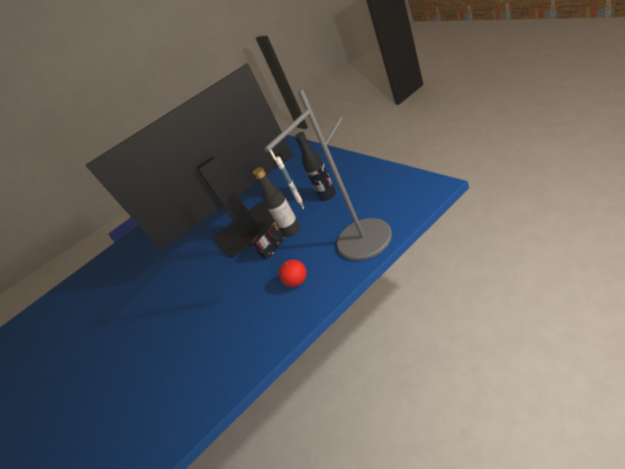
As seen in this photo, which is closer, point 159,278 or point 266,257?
point 266,257

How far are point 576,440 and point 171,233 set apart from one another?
4.215 feet

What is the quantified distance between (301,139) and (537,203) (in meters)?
1.181

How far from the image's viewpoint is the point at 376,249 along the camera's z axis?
1.023 m

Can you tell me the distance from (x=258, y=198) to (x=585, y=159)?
150.1 cm

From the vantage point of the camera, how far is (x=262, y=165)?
1.279 meters

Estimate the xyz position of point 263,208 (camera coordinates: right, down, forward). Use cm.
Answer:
(-17.0, -8.9, 138.7)

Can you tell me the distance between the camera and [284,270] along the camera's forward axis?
1.025m

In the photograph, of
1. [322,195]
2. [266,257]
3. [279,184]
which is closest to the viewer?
[266,257]

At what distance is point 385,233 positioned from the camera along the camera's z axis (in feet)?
3.462

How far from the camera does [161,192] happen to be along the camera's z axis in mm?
1147

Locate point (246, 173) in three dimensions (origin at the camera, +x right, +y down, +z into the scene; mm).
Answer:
(-207, -192, 1262)

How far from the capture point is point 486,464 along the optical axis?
113.9 centimetres

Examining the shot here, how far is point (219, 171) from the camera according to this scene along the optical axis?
1184 millimetres

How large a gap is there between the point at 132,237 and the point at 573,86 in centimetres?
244.5

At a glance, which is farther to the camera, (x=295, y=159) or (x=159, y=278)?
(x=295, y=159)

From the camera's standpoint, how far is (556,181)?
1805mm

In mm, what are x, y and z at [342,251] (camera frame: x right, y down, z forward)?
(79, 45, 1067)

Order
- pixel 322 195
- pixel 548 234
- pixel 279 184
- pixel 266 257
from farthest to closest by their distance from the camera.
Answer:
pixel 548 234 > pixel 279 184 > pixel 322 195 > pixel 266 257

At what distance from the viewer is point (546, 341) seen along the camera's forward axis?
1.320 m

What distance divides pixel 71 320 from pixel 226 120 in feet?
2.830

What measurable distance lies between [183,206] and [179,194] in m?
0.039

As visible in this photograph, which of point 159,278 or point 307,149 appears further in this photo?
point 159,278
